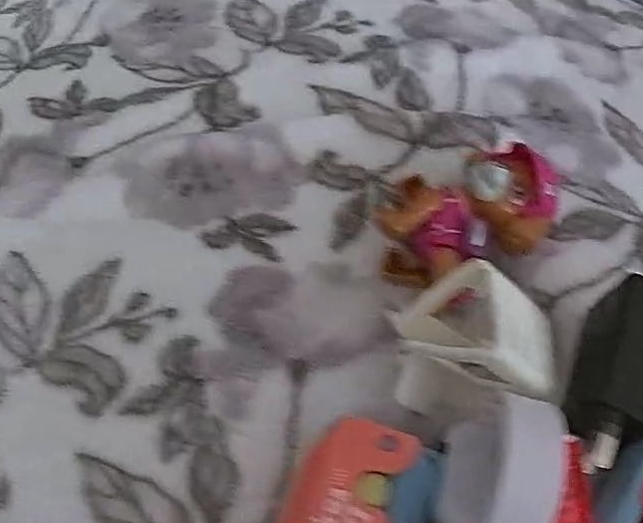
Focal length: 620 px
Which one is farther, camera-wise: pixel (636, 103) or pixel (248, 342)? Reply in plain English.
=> When pixel (636, 103) and pixel (248, 342) are compared by camera distance, the farther is pixel (636, 103).
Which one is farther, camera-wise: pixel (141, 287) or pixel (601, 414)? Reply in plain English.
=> When pixel (141, 287) and pixel (601, 414) are compared by camera distance, the farther is pixel (141, 287).
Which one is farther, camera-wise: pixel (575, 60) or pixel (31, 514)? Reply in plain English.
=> When pixel (575, 60) and pixel (31, 514) are compared by camera distance, the farther is pixel (575, 60).
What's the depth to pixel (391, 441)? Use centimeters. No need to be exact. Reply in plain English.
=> Along the camera's viewing axis, pixel (391, 441) is 19 centimetres out.
